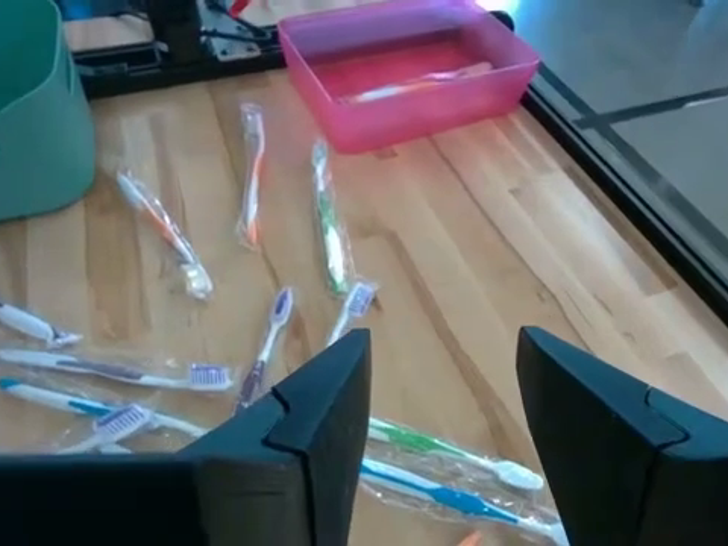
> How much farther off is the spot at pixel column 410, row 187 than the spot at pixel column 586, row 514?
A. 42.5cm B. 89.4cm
A.
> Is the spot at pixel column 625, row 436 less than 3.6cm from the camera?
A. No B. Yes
A.
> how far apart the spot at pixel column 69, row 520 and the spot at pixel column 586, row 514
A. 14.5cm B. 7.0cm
B.
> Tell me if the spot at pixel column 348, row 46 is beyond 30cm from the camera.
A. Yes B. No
A.
